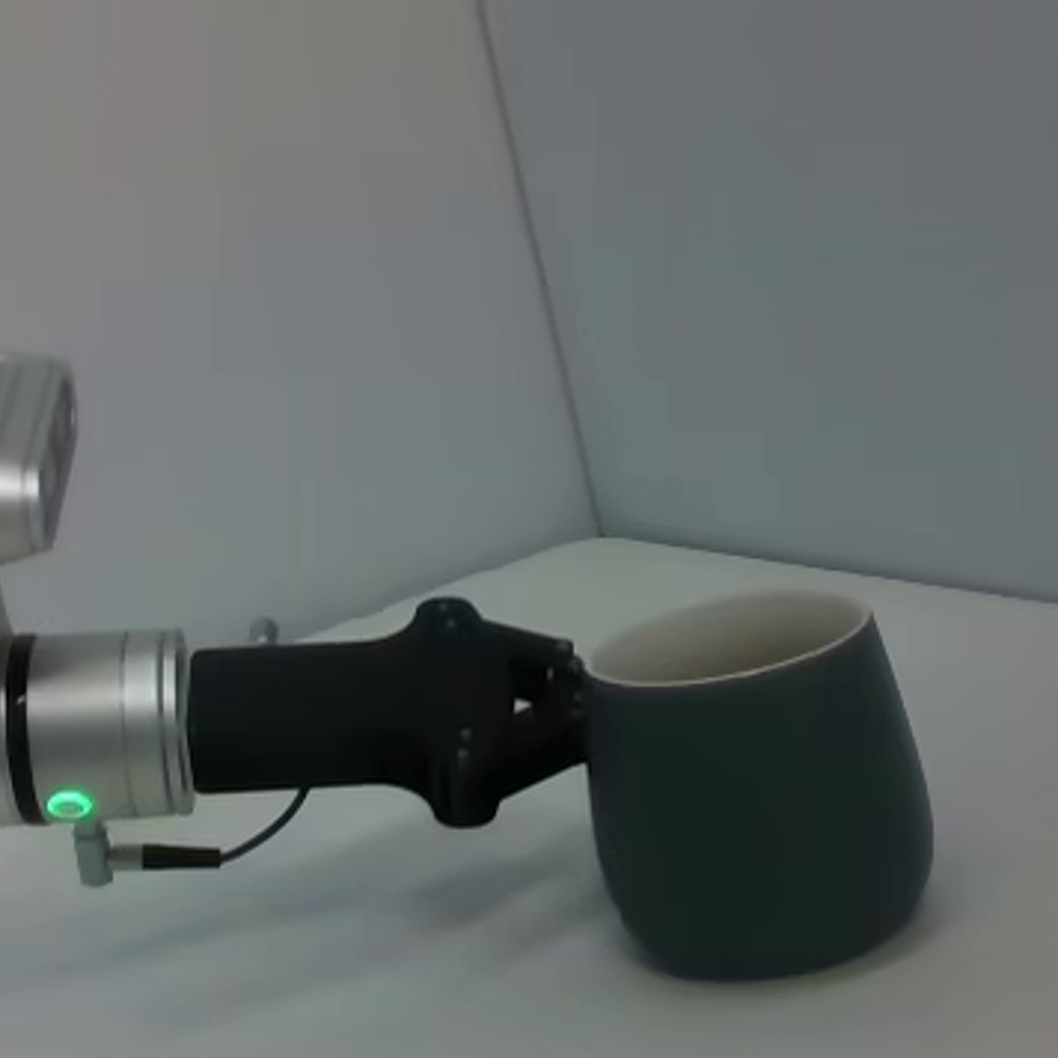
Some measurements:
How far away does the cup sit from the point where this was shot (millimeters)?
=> Roughly 476 millimeters from the viewpoint.
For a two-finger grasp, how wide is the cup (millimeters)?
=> About 92 millimeters, judging by the image.
